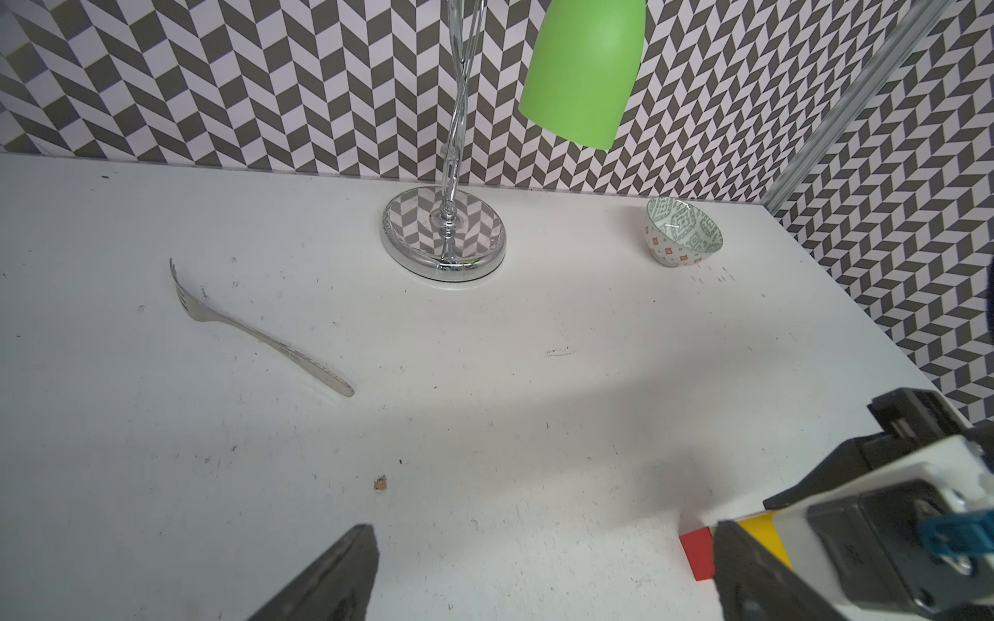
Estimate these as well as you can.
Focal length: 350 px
Prompt: what's the forward distance to the metal fork at x=202, y=313 from the fingertips along the approach axis
Response: Projected onto the approach axis, the distance from the fingertips to the metal fork at x=202, y=313 comes to 20.1 cm.

